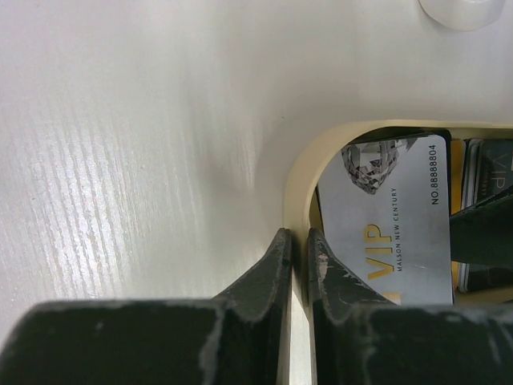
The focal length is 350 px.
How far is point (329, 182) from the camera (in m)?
0.150
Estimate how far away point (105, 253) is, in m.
0.146
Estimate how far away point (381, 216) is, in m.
0.149
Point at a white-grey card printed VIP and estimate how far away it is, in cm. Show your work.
Location: (383, 182)
Edges: (323, 224), (448, 219)
Span in the image = √((448 - 323)² + (224 - 219)²) = 125 px
Actual span ≈ 5.3 cm
Depth = focal length × actual span / span in the image = 350 × 5.3 / 125 = 14.8 cm
